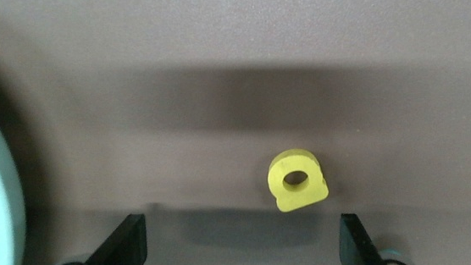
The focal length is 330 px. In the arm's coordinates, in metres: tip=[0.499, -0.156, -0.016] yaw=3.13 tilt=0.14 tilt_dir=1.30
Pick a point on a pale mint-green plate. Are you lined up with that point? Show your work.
Pale mint-green plate: pixel (8, 226)
Where the gripper would land: (243, 220)
Error right in the image ≈ -0.088 m
Error up in the image ≈ 0.021 m
Image right, in the arm's axes = (cos(yaw), sin(yaw)) = (cos(3.13), sin(3.13)) = (-1.000, 0.012)
Image up, in the arm's axes = (-sin(yaw), cos(yaw)) = (-0.012, -1.000)
Move = error right × image right + error up × image up = -0.088 × (-1.000, 0.012) + 0.021 × (-0.012, -1.000) = (0.088, -0.022) m
Goal = tip + move = (0.499, -0.156) + (0.088, -0.022) = (0.587, -0.178) m
Distance to move = √(0.088² + (-0.022)²) = 0.091 m
Lined up (within 0.02 m)? 0.091 ≥ 0.02, so no
